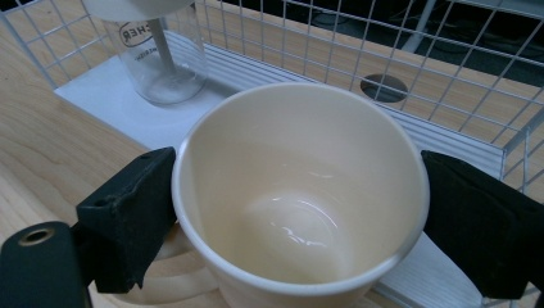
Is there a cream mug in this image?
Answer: Yes
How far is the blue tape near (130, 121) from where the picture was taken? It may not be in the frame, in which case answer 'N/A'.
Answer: N/A
